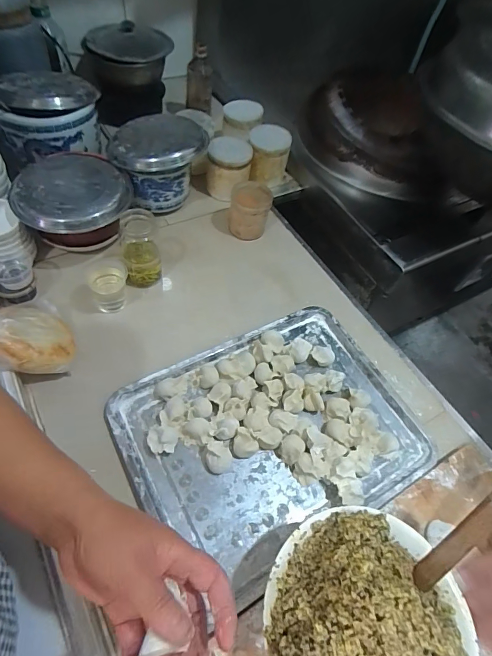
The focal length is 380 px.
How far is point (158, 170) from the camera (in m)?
0.736
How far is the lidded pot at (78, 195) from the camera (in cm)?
70.8
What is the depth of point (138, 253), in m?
0.651
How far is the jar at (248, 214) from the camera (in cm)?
81.3
